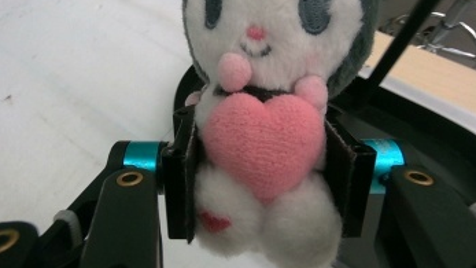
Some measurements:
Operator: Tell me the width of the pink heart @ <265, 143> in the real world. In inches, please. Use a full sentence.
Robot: To grasp the pink heart @ <265, 143>, the gripper must open about 1.1 inches.
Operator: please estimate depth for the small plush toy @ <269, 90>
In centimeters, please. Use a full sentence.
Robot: The small plush toy @ <269, 90> appears at a camera distance of 7.9 centimeters.
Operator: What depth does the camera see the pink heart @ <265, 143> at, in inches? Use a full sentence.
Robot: The distance from the camera to the pink heart @ <265, 143> is 2.8 inches.
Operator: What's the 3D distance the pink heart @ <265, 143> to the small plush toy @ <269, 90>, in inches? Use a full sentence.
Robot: The small plush toy @ <269, 90> lies at a distance from the pink heart @ <265, 143> of about 0.6 inches.
